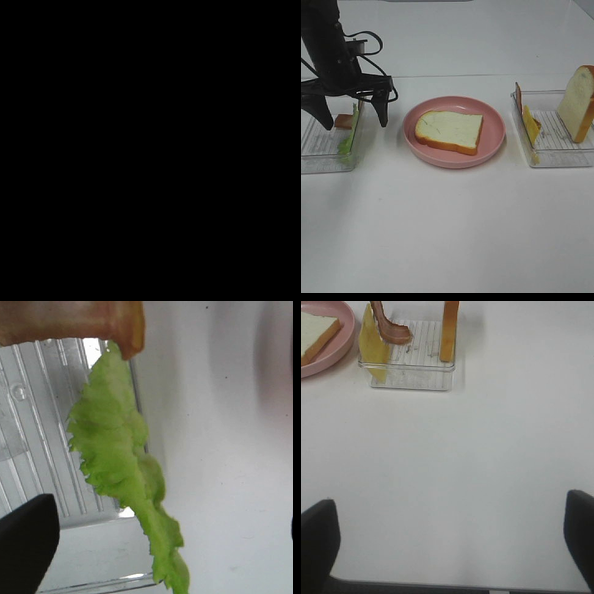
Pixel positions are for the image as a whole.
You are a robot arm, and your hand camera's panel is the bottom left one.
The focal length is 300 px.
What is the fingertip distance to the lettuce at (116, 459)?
I estimate 65mm.

